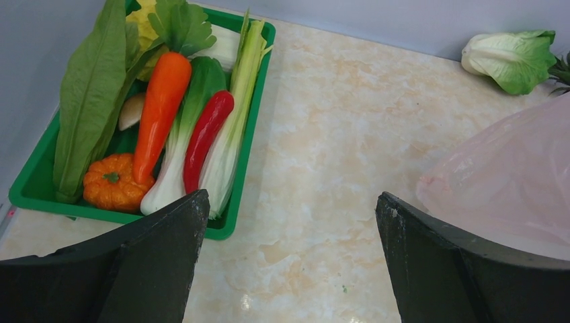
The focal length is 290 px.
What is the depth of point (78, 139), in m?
0.344
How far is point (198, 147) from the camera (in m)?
0.362
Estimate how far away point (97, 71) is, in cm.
34.0
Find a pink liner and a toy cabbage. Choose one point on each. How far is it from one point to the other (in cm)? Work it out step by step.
Pink liner: pixel (511, 182), depth ≈ 25.6 cm
Toy cabbage: pixel (513, 57), depth ≈ 55.6 cm
Gap across the image ≈ 32.3 cm
Depth gap = 55.6 - 25.6 = 30.0 cm
Straight-line distance = sqrt(gap across the image^2 + depth gap^2) = sqrt(32.3^2 + 30.0^2) = 44.1 cm
